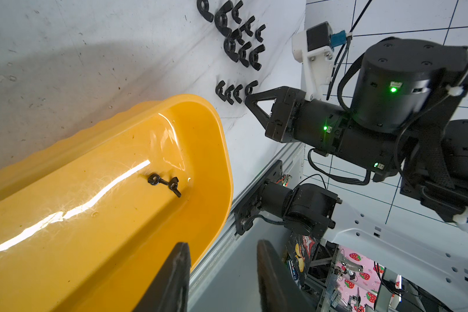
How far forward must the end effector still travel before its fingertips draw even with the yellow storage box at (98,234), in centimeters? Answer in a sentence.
The along-axis distance from the fingertips to the yellow storage box at (98,234) works out to 6.6 cm.
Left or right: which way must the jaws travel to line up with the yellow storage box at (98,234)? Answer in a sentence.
Relative to the end effector, the yellow storage box at (98,234) falls on the left.
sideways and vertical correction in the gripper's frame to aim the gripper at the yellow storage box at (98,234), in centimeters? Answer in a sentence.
To line the gripper up with the yellow storage box at (98,234) in its own frame, it should move 11.2 cm to the left and 7.5 cm down.
